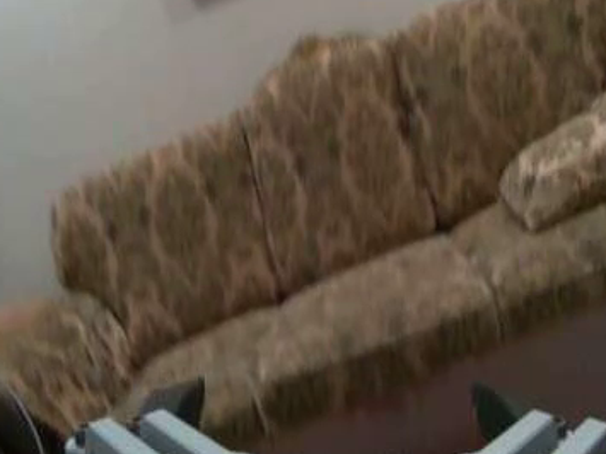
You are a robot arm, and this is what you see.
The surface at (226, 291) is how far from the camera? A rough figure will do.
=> Roughly 186 cm.
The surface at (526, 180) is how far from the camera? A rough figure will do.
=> Roughly 147 cm.
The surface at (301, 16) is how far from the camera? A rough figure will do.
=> Roughly 212 cm.
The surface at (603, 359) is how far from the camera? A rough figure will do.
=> Roughly 67 cm.
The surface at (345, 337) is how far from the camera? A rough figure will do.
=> Roughly 128 cm.
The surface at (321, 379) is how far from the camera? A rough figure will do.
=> Roughly 124 cm.
